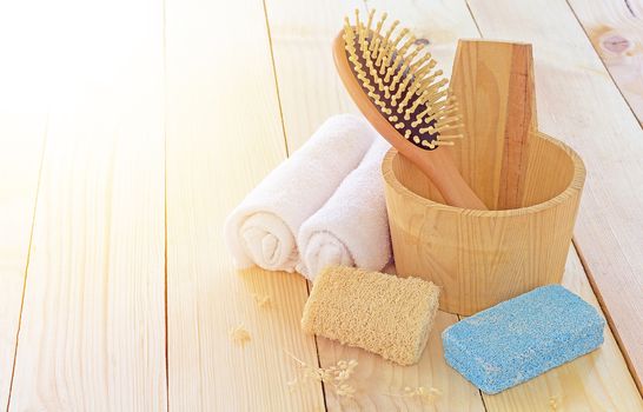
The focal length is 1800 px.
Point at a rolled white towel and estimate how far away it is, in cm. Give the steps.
Pixel: (295, 194)
Edge pixels: (236, 263), (360, 119)
Span in the image = √((360 − 236)² + (263 − 119)²) = 190 px
Actual span ≈ 14.4 cm
Distance from the camera = focal length × actual span / span in the image = 1800 × 14.4 / 190 = 136.4 cm
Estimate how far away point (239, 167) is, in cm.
150.9
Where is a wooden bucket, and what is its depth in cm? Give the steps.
Pixel: (499, 183)
Edge pixels: (466, 314), (514, 44)
Span in the image = √((514 − 466)² + (314 − 44)²) = 274 px
Actual span ≈ 19.9 cm
Distance from the camera = focal length × actual span / span in the image = 1800 × 19.9 / 274 = 130.7 cm
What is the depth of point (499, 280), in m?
1.29
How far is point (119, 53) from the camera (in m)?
1.75
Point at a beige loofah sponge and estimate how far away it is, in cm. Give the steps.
Pixel: (372, 312)
Edge pixels: (309, 299), (432, 323)
Span in the image = √((432 − 309)² + (323 − 299)²) = 125 px
Actual span ≈ 8.9 cm
Distance from the camera = focal length × actual span / span in the image = 1800 × 8.9 / 125 = 128.2 cm
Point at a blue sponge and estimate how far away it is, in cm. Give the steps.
Pixel: (522, 338)
Edge pixels: (446, 360), (598, 314)
Span in the image = √((598 − 446)² + (360 − 314)²) = 159 px
Actual span ≈ 11.0 cm
Distance from the camera = focal length × actual span / span in the image = 1800 × 11.0 / 159 = 124.5 cm
